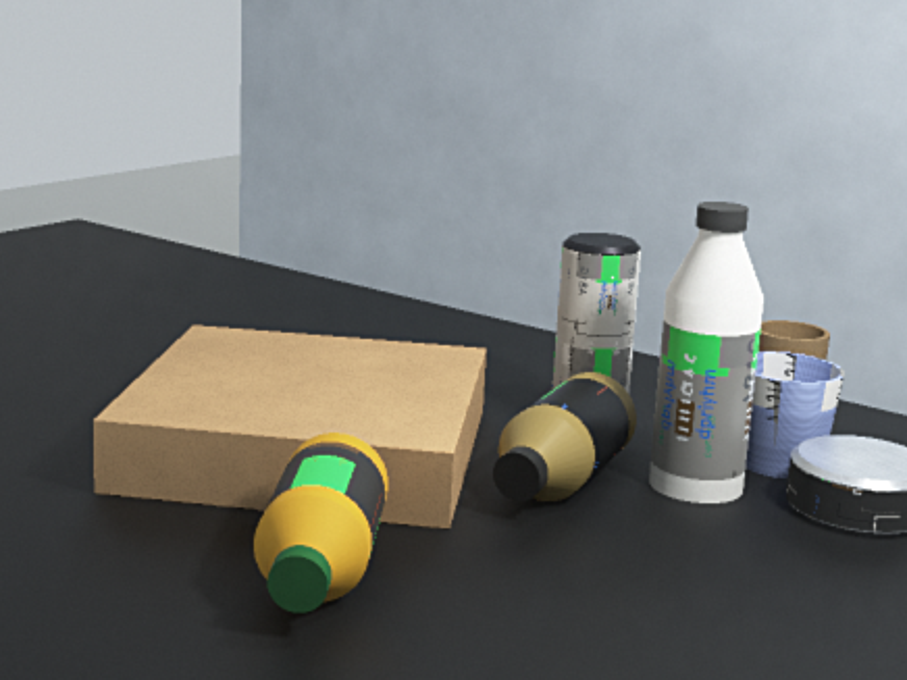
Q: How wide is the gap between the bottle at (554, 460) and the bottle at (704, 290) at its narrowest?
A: 17 mm
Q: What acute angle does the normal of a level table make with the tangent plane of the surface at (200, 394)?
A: 90 deg
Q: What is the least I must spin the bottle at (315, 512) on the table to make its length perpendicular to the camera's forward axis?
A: 86 deg
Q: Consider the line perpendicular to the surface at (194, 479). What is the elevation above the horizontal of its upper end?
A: 0 deg
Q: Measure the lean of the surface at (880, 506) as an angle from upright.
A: 0 deg
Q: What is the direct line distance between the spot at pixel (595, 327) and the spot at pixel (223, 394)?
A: 257 mm
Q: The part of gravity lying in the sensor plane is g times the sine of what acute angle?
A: 74 deg
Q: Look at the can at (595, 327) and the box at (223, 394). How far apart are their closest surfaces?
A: 48 mm
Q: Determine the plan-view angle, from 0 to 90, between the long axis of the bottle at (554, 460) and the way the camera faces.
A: 24 deg
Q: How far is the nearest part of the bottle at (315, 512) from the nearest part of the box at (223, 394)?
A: 15 mm
